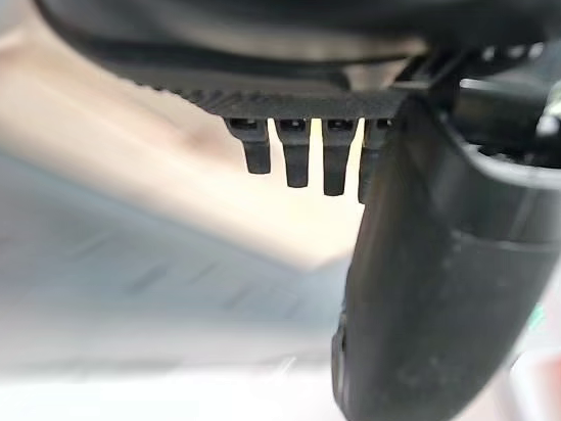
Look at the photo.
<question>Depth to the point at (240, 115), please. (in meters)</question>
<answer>0.08 m, roughly.</answer>
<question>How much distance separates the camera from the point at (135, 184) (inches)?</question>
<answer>That's 11 in.</answer>
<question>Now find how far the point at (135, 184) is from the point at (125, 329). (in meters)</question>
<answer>~0.12 m</answer>
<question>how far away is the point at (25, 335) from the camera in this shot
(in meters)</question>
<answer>It's about 0.26 m away.</answer>
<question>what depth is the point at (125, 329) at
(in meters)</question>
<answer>I'd estimate 0.28 m.</answer>
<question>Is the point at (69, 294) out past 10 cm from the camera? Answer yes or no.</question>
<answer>yes</answer>
